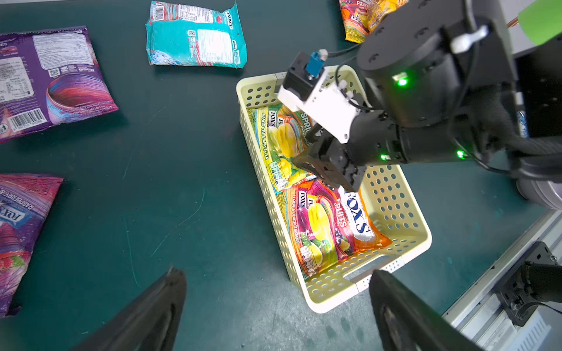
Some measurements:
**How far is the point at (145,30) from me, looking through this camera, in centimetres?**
~35.4 cm.

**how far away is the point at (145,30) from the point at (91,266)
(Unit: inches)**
~14.4 in.

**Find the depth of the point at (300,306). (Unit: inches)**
~11.5 in.

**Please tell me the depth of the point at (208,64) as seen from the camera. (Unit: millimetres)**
~354 mm.

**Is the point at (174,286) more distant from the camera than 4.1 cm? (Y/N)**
Y.

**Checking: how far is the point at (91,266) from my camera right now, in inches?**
~9.7 in.

